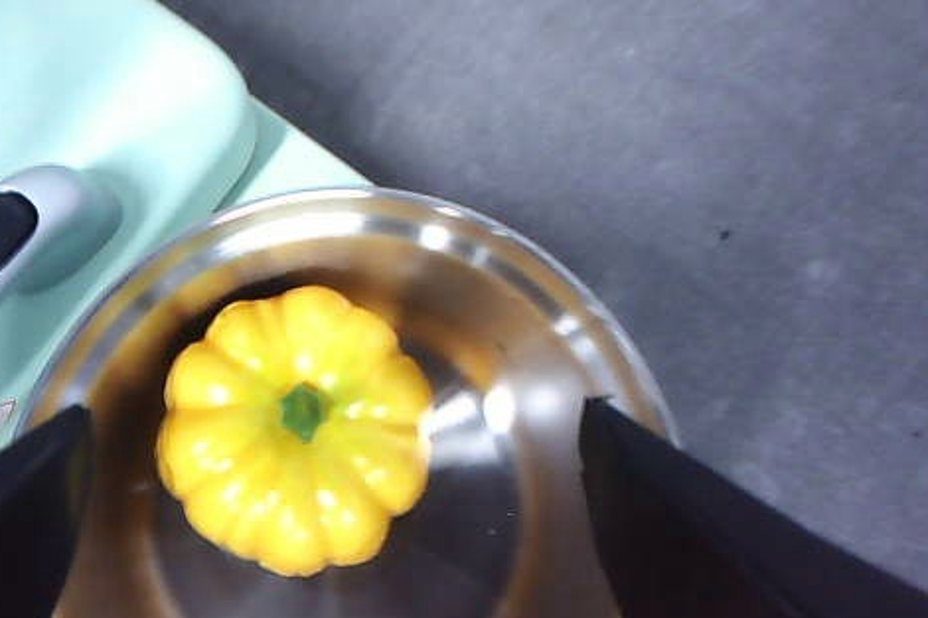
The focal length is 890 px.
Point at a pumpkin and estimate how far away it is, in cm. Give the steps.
Pixel: (295, 425)
Endpoints: (210, 539), (382, 320)
Size in pixels = √((382 - 210)² + (539 - 320)²) = 278 px
Real size ≈ 7.5 cm
Depth = focal length · real size / size in pixels = 890 · 7.5 / 278 = 24.0 cm
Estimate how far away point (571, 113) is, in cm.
37.7
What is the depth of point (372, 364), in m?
0.25
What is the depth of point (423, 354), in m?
0.26
